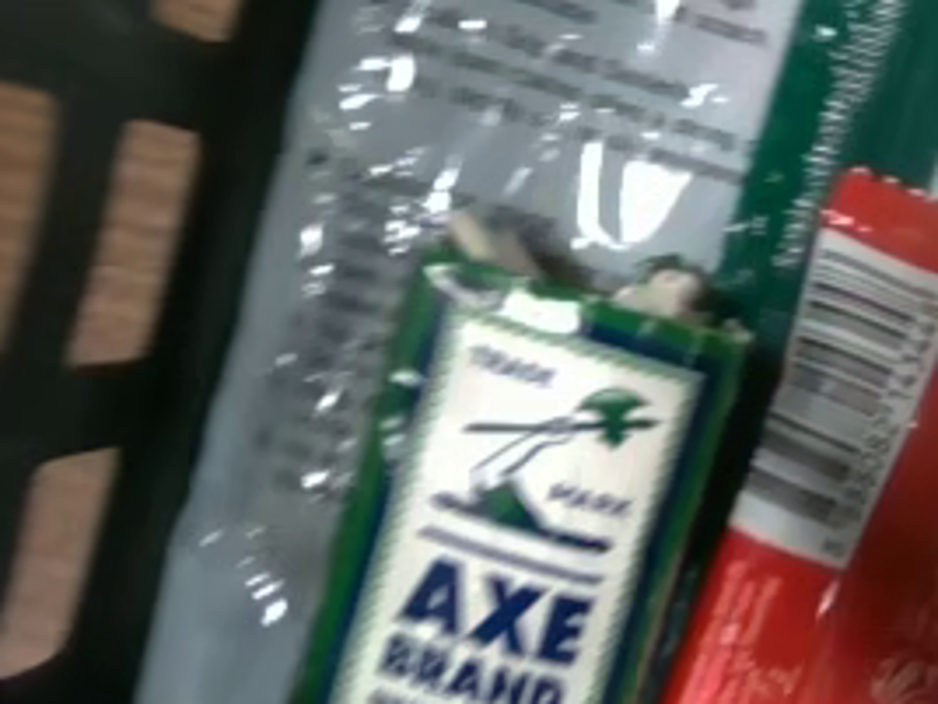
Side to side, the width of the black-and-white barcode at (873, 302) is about 13 millimeters.
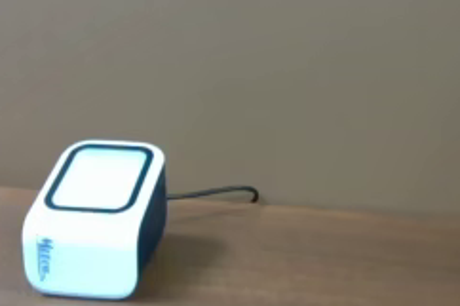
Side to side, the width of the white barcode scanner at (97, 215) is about 101 millimeters.
